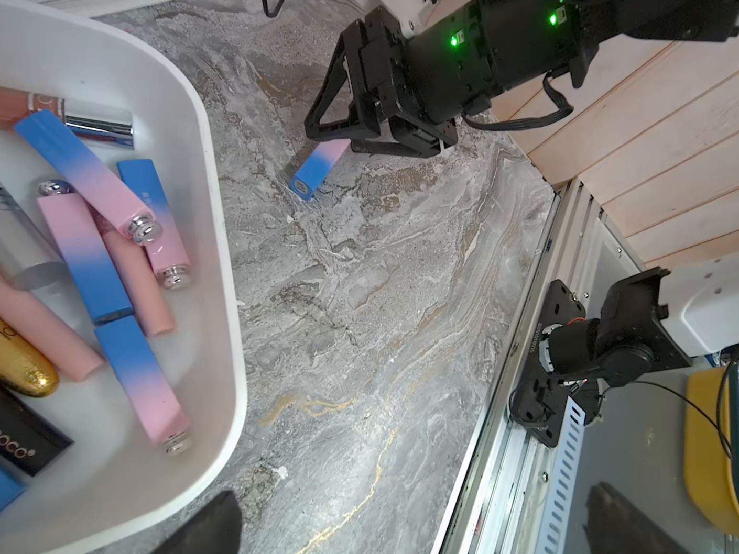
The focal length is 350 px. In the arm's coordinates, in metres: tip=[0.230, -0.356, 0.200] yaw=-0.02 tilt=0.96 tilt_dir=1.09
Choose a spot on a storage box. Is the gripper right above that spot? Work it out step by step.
Storage box: pixel (225, 306)
Going straight down, the gripper lands at: (270, 464)
Offset right in the image ≈ -0.048 m
Offset up in the image ≈ 0.079 m
Image right, in the arm's axes = (cos(yaw), sin(yaw)) = (cos(-0.02), sin(-0.02)) = (1.000, -0.020)
Image up, in the arm's axes = (-sin(yaw), cos(yaw)) = (0.020, 1.000)
Move = offset right · image right + offset up · image up = -0.048 · (1.000, -0.020) + 0.079 · (0.020, 1.000) = (-0.046, 0.080) m
New position = tip + move = (0.230, -0.356) + (-0.046, 0.080) = (0.184, -0.276) m
Length of the move = √((-0.046)² + 0.080²) = 0.092 m
Lined up (within 0.02 m)? 0.092 ≥ 0.02, so no
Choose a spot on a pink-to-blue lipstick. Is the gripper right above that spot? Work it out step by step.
Pink-to-blue lipstick: pixel (315, 165)
Going straight down, the gripper lands at: (270, 464)
Offset right in the image ≈ 0.004 m
Offset up in the image ≈ 0.223 m
Image right, in the arm's axes = (cos(yaw), sin(yaw)) = (cos(-0.02), sin(-0.02)) = (1.000, -0.020)
Image up, in the arm's axes = (-sin(yaw), cos(yaw)) = (0.020, 1.000)
Move = offset right · image right + offset up · image up = 0.004 · (1.000, -0.020) + 0.223 · (0.020, 1.000) = (0.008, 0.223) m
New position = tip + move = (0.230, -0.356) + (0.008, 0.223) = (0.238, -0.133) m
Length of the move = √(0.008² + 0.223²) = 0.223 m
Lined up (within 0.02 m)? 0.223 ≥ 0.02, so no
